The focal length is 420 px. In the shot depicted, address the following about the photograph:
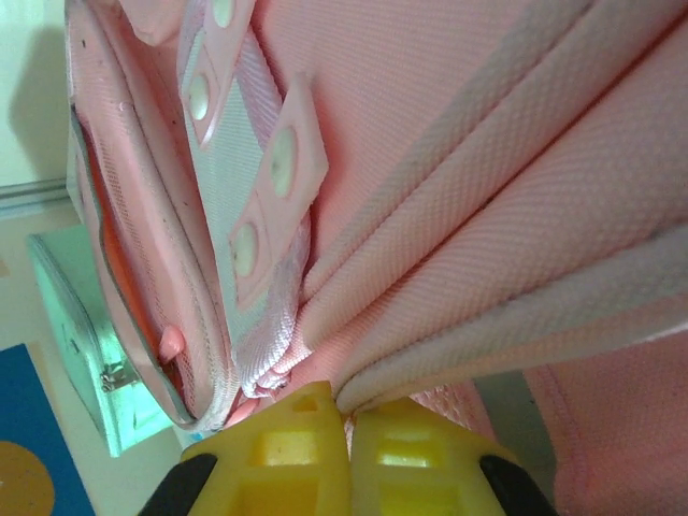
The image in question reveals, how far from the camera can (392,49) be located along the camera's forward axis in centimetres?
9.1

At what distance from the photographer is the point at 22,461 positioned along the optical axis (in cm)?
58.1

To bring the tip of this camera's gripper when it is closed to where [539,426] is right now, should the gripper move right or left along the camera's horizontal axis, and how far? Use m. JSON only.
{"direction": "right", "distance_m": 0.044}

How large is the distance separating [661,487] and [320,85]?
0.387 feet

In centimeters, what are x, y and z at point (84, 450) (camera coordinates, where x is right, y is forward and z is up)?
(-38.0, 61.9, -28.9)

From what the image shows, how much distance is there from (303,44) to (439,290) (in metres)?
0.08

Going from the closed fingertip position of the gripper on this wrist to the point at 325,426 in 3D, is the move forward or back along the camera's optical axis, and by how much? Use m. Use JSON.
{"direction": "back", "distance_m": 0.021}

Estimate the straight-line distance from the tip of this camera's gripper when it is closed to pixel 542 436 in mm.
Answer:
45

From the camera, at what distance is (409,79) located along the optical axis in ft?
0.29

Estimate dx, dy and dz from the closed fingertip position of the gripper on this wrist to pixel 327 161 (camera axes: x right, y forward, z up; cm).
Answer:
(-0.5, 1.3, 5.8)

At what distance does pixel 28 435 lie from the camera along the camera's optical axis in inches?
23.41

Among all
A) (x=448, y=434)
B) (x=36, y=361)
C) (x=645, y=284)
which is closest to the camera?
(x=645, y=284)

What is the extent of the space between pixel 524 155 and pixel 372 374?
0.152 feet

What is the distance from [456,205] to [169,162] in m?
0.16

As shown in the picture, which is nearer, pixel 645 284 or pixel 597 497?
pixel 645 284

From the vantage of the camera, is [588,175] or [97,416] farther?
[97,416]

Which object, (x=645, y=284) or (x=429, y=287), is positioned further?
(x=429, y=287)

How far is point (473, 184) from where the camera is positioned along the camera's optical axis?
6.7 cm

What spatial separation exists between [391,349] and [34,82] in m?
0.64

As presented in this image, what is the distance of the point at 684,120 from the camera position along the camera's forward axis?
0.155 feet

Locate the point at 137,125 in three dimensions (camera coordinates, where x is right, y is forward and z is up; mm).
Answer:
(-95, 196, 61)

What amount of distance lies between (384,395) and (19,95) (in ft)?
2.15

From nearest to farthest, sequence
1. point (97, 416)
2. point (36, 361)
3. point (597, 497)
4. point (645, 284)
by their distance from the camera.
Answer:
point (645, 284) < point (597, 497) < point (97, 416) < point (36, 361)

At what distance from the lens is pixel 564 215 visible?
0.188 ft

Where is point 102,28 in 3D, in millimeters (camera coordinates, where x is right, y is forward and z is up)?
(-119, 209, 114)

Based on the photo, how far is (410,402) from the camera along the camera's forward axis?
0.08m

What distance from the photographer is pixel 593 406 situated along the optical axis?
3.49 inches
